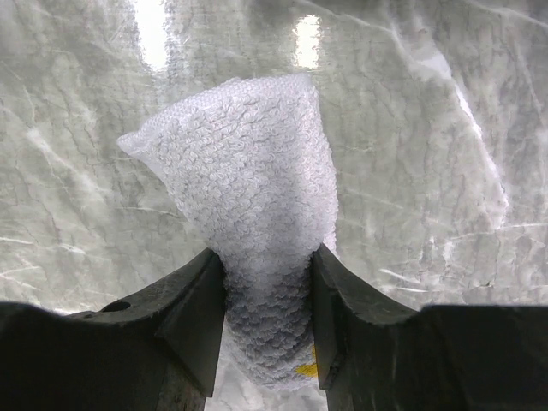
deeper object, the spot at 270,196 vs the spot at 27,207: The spot at 27,207.
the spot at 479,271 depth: 18.0 centimetres.
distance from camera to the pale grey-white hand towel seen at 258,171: 11.6 centimetres.
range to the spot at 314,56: 13.8 centimetres.
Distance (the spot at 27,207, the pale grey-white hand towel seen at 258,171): 11.3 centimetres.
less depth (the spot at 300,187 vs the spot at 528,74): The spot at 300,187.
